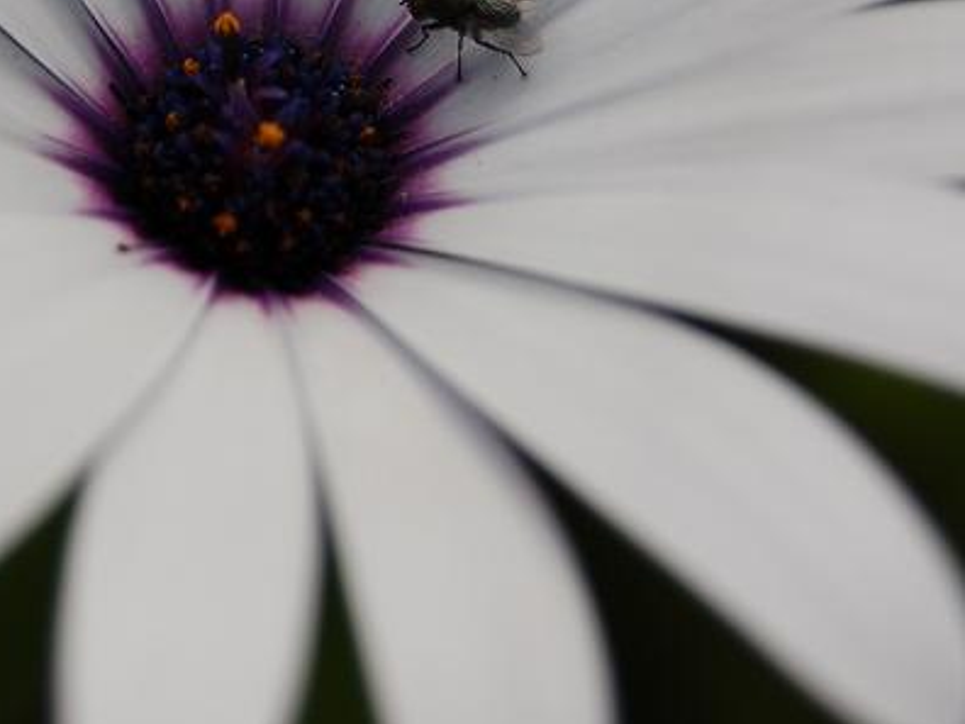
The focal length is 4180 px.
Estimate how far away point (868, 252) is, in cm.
10.7
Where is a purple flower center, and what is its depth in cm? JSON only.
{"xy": [254, 157], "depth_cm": 12.6}
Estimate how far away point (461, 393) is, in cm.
11.0
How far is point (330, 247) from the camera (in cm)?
12.5
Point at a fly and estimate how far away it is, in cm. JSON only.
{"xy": [476, 13], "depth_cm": 12.6}
